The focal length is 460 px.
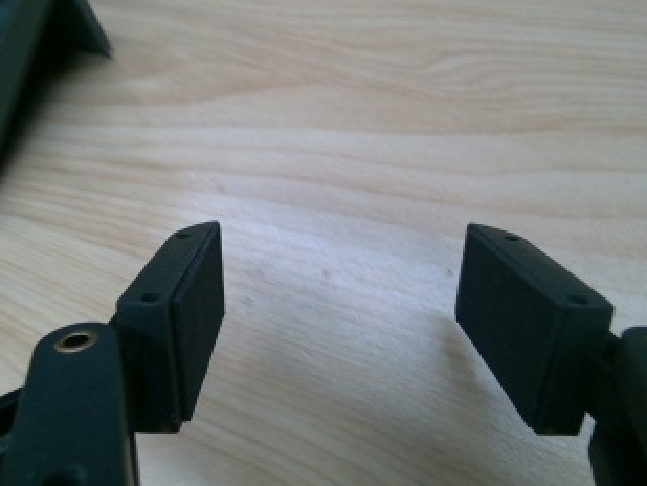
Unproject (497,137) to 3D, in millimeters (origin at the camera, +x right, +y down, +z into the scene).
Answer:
(56, -34, 148)

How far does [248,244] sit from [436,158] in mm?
65

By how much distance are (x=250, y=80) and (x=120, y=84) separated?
5.3 centimetres

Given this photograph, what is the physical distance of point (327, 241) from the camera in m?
0.14

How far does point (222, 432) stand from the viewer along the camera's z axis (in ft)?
0.36

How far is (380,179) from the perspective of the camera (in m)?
0.14

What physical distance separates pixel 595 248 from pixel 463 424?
0.06m

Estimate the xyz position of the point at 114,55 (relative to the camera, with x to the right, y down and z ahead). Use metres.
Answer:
(-0.088, -0.079, 0.186)

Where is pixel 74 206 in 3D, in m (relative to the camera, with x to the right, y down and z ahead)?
(-0.084, -0.012, 0.149)

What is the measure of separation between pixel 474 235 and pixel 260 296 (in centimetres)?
6.1

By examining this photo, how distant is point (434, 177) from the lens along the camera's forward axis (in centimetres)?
14.2

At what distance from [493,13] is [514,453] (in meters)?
0.15

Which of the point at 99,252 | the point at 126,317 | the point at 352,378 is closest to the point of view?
the point at 126,317

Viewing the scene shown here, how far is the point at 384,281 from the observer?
0.13m

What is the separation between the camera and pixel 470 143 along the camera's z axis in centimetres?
14.7

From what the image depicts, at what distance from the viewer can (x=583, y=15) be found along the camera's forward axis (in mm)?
172

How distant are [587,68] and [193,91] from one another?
140 millimetres

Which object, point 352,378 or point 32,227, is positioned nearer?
point 352,378

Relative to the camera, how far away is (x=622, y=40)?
0.16m

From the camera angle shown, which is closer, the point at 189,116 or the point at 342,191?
the point at 342,191

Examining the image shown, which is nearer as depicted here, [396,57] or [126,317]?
[126,317]

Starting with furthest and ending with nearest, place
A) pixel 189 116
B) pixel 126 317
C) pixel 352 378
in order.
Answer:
pixel 189 116 > pixel 352 378 > pixel 126 317

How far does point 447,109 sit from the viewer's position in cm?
15.5
